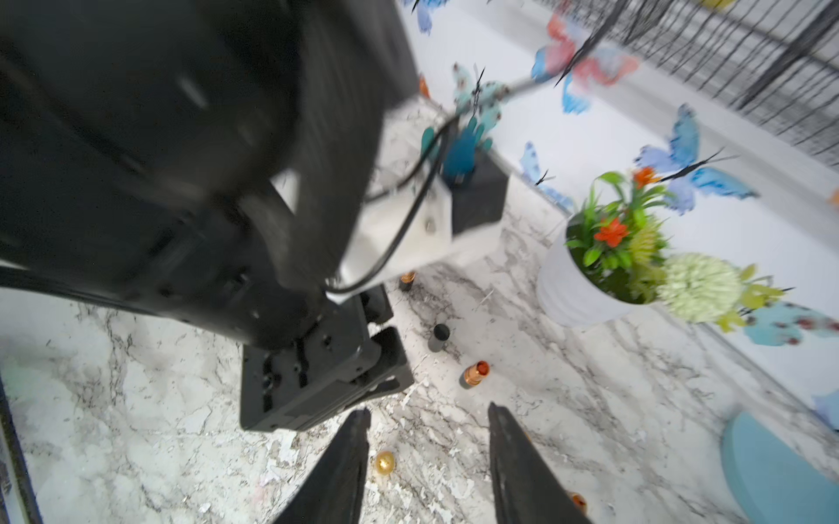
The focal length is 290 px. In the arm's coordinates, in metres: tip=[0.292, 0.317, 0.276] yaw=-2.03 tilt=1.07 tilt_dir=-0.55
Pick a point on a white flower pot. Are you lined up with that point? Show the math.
White flower pot: pixel (575, 302)
Spot straight below the gripper: (383, 459)
Error right in the picture ≈ 0.213 m
Error up in the picture ≈ 0.149 m
Picture right, in the arm's axes = (cos(yaw), sin(yaw)) = (cos(-2.03), sin(-2.03)) = (-0.443, -0.896)
Picture up, in the arm's axes = (-sin(yaw), cos(yaw)) = (0.896, -0.443)
Move = error right × picture right + error up × picture up = 0.213 × (-0.443, -0.896) + 0.149 × (0.896, -0.443) = (0.039, -0.257) m
Target = tip + move = (0.292, 0.317) + (0.039, -0.257) = (0.331, 0.060) m
Distance to move = √(0.039² + (-0.257)²) = 0.260 m
Lined up (within 0.02 m)? 0.260 ≥ 0.02, so no
